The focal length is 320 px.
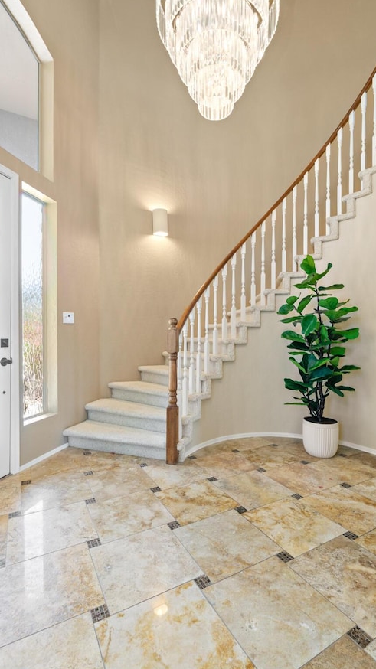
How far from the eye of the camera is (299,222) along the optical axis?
15.8 ft

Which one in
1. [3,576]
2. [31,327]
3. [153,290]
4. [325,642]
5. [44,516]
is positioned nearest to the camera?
[325,642]

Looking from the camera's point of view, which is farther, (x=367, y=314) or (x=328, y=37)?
(x=328, y=37)

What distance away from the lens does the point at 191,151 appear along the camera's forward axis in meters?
4.66

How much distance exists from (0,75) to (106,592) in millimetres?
3737

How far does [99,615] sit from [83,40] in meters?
5.06

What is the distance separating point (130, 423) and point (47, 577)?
180cm

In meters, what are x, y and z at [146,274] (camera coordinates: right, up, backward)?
(-0.55, 0.79, -4.31)

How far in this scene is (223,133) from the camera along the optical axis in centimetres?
483

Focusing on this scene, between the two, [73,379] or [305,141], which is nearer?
[73,379]

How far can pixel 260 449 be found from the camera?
3288 mm

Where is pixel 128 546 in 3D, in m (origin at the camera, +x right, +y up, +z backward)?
(-0.34, -1.21, -1.81)

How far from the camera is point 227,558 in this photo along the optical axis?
1.70 m

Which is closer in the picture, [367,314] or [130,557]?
[130,557]

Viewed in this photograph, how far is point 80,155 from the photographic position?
3596mm

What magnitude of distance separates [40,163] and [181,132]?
89.9 inches

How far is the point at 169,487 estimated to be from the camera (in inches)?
97.6

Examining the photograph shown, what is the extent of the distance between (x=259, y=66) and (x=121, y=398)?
207 inches

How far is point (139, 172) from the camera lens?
4.26 m

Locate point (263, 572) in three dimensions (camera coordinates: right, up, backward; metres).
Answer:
(0.38, -1.20, -1.60)

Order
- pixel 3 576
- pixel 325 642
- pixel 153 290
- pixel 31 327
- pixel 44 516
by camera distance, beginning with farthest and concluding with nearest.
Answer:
pixel 153 290 → pixel 31 327 → pixel 44 516 → pixel 3 576 → pixel 325 642

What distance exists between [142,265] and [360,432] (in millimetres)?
3197

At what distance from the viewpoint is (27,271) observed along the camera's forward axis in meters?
2.96
